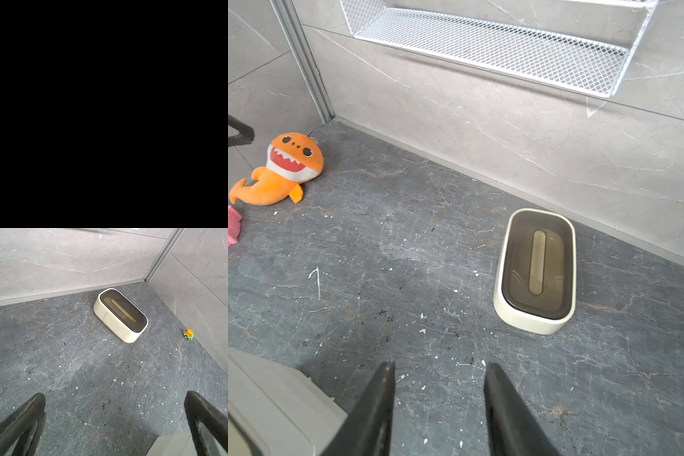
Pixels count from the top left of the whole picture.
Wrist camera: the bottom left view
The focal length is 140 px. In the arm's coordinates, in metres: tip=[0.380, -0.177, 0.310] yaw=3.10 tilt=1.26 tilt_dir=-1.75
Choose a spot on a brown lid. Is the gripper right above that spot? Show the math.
Brown lid: pixel (121, 314)
Going straight down, the gripper lands at: (62, 447)
Gap right in the image ≈ 0.108 m
Gap up in the image ≈ 0.332 m
Image right, in the arm's axes = (cos(yaw), sin(yaw)) = (cos(3.10), sin(3.10)) = (-0.999, 0.042)
Image up, in the arm's axes = (-sin(yaw), cos(yaw)) = (-0.042, -0.999)
Move = gap right × image right + gap up × image up = 0.108 × (-0.999, 0.042) + 0.332 × (-0.042, -0.999) = (-0.122, -0.327) m
Goal = tip + move = (0.380, -0.177) + (-0.122, -0.327) = (0.258, -0.504) m
Length of the move = √((-0.122)² + (-0.327)²) = 0.349 m
Lined up (within 0.02 m)? 0.349 ≥ 0.02, so no
